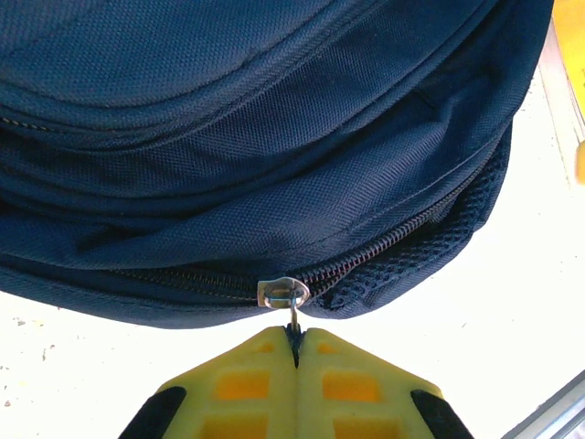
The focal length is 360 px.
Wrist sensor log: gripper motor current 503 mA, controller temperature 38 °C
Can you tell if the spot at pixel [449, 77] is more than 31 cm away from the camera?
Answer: no
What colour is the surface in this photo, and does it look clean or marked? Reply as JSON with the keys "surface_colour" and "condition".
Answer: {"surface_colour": "white", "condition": "marked with small specks"}
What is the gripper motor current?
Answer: The gripper motor current is 503 mA.
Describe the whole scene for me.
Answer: A navy blue fabric bag with zips and a mesh-like panel lies on a white surface. A gripper with yellowish fingers reaches in from the bottom and pinches a metal zip pull on the bag. Part of something yellow shows at the upper right edge.
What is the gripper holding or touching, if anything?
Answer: The gripper's fingers are closed on the metal pull of a zipper.
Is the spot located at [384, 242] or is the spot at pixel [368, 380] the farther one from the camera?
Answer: the spot located at [384, 242]
